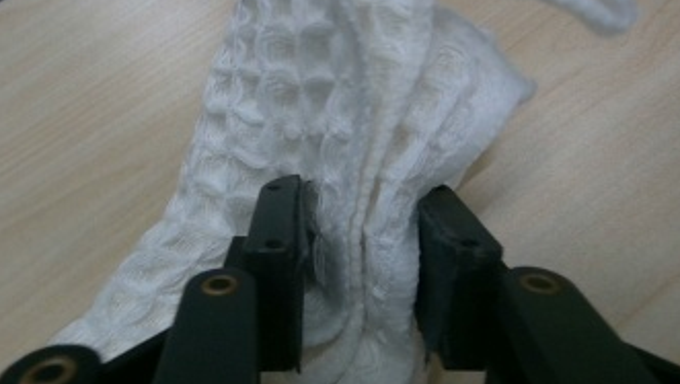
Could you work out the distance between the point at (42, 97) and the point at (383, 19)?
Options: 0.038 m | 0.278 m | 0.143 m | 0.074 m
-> 0.143 m
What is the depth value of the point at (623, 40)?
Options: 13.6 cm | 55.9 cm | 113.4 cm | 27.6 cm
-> 13.6 cm
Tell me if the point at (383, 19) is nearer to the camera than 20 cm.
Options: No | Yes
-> Yes
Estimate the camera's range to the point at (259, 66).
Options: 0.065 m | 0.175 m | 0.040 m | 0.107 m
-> 0.107 m
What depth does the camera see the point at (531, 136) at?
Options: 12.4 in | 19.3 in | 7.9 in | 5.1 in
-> 5.1 in
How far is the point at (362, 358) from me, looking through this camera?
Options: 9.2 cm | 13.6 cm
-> 9.2 cm
